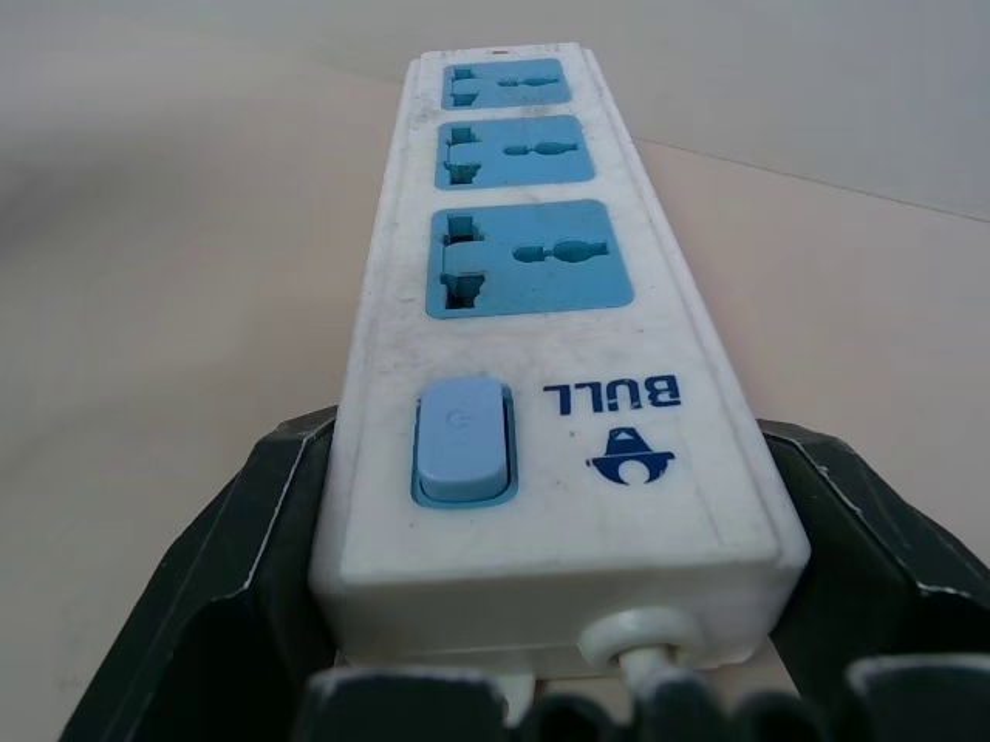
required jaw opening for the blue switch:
0.01 meters
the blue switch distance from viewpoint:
0.07 meters
